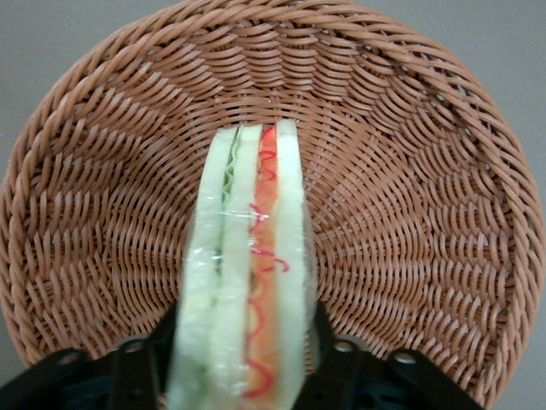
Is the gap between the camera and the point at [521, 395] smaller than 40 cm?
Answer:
Yes.
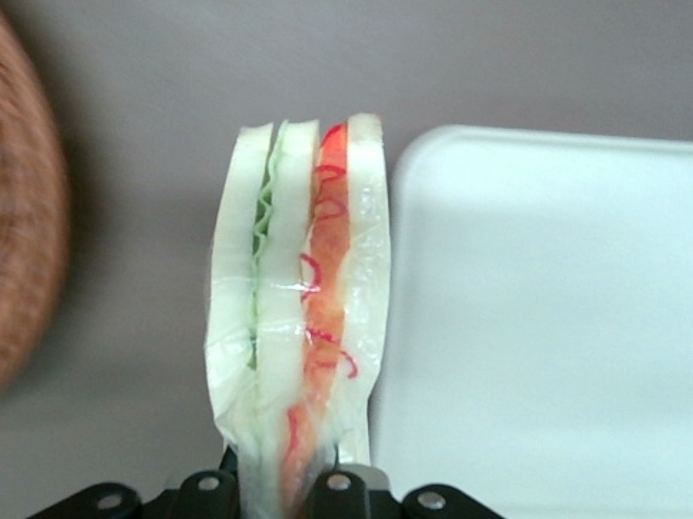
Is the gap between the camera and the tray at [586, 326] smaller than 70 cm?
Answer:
Yes.
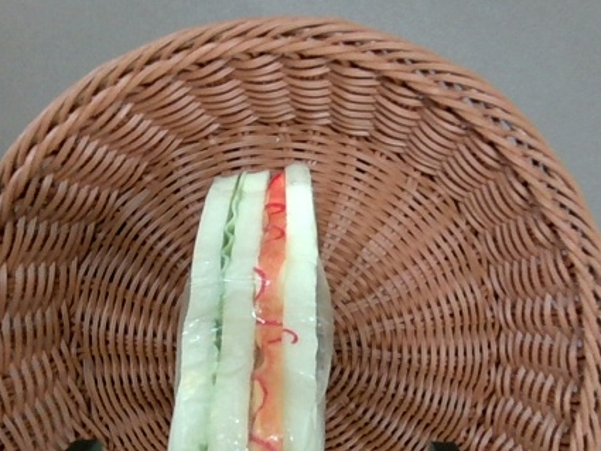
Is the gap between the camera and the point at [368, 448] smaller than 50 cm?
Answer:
Yes.
